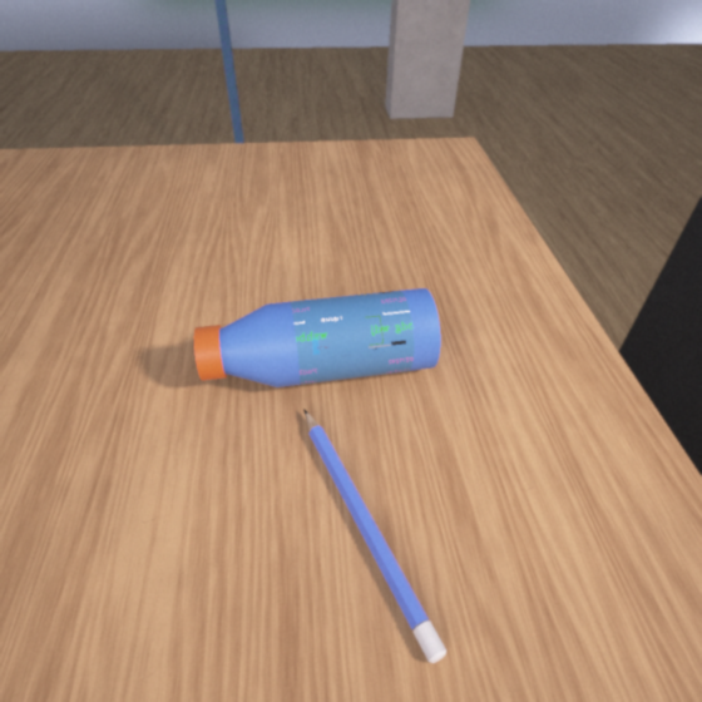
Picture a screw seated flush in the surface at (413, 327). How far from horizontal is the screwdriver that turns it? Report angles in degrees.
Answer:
46°
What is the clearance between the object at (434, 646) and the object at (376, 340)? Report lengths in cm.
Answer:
1.4cm
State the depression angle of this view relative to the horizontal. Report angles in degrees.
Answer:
44°
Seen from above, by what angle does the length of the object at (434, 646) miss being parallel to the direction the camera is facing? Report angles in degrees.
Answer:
27°
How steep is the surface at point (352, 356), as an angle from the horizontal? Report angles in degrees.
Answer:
74°
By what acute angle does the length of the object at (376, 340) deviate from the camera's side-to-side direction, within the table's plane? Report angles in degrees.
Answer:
10°
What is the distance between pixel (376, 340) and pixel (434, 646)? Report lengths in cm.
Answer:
14.4cm
